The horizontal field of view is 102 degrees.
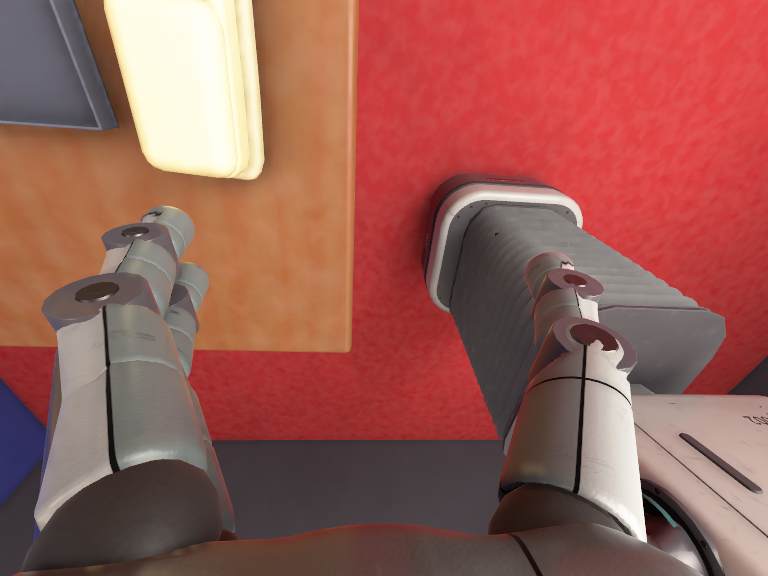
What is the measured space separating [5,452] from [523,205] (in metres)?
2.799

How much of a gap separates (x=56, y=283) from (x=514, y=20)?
1239 mm

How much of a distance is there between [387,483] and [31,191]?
204.4 centimetres

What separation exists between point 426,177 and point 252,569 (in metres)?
1.214

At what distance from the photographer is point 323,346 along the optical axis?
51.1 centimetres

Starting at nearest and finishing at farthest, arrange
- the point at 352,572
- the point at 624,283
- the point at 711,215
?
1. the point at 352,572
2. the point at 624,283
3. the point at 711,215

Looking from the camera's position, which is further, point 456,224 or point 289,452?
point 289,452

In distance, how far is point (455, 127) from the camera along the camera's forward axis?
1061mm

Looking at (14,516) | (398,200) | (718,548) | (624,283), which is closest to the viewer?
(718,548)

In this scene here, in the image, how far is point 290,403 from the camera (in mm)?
1846

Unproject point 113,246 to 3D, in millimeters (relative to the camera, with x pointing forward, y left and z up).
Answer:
(86, 75, 11)

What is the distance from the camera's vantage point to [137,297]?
0.065 meters

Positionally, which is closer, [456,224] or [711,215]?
[456,224]

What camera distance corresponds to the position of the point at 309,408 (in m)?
1.880

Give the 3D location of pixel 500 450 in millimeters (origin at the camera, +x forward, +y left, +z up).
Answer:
(2103, -791, -1103)

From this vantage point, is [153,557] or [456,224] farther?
[456,224]

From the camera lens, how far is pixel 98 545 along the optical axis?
0.103ft

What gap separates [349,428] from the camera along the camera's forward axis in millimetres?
2014

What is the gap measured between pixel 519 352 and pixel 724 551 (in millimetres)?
387

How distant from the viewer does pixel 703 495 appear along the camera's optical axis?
31.2 centimetres

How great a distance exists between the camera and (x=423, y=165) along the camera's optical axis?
3.691 ft

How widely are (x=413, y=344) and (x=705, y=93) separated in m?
1.445

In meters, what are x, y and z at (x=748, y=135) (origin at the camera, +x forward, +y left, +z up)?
(1.117, -1.314, 0.550)
